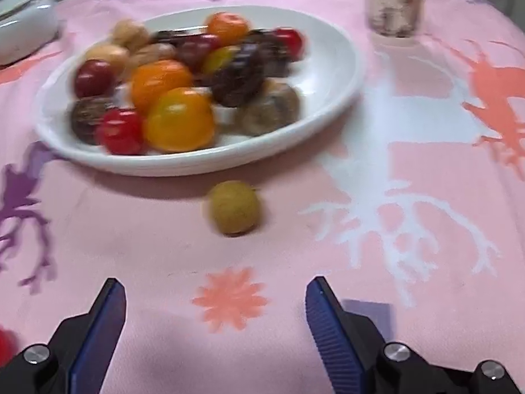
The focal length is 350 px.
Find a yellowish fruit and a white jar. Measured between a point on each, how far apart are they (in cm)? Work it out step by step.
Yellowish fruit: pixel (233, 204), depth ≈ 16.6 cm
White jar: pixel (21, 21), depth ≈ 39.2 cm
Difference across the image ≈ 37.6 cm
Depth difference = 39.2 − 16.6 = 22.6 cm
Distance = √(difference across the image² + depth difference²) = √(37.6² + 22.6²) = 43.9 cm
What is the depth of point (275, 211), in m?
0.18
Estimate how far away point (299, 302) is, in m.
0.15
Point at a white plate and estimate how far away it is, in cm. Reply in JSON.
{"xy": [328, 78], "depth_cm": 24.5}
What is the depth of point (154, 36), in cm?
30.8
